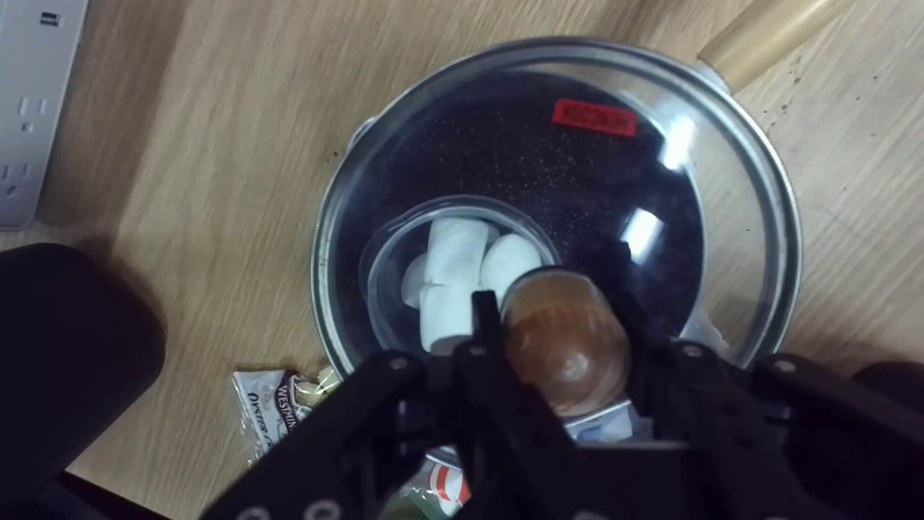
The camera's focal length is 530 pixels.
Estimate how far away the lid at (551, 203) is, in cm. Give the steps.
Actual size ~ 16.7 cm
Edge pixels: (322, 208), (792, 198)
Size in the image = sqrt((792 - 322)**2 + (208 - 198)**2) = 470 px
Distance from the camera = focal length * actual size / size in the image = 530 * 16.7 / 470 = 18.8 cm
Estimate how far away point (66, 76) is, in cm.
28.8
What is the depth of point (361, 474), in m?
0.096
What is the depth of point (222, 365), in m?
0.340
